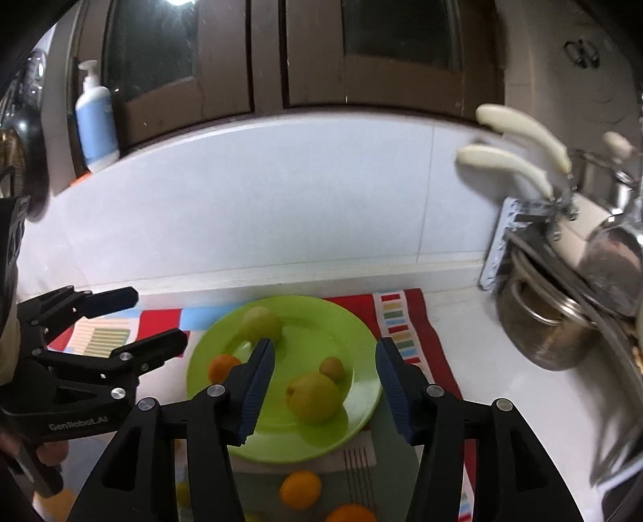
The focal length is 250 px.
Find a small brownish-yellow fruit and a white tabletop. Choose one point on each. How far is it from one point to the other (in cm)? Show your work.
Small brownish-yellow fruit: pixel (332, 368), depth ≈ 24.2 cm
White tabletop: pixel (482, 382), depth ≈ 23.1 cm
Gap across the image ≈ 18.3 cm
Depth gap = 24.2 - 23.1 = 1.1 cm
Distance = √(gap across the image² + depth gap²) = √(18.3² + 1.1²) = 18.3 cm
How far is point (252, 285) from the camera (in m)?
0.330
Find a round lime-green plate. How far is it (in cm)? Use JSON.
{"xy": [362, 341], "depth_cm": 27.5}
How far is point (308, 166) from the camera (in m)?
0.259
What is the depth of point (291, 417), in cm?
21.3
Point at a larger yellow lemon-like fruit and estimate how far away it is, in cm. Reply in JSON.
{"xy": [314, 398], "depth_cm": 19.0}
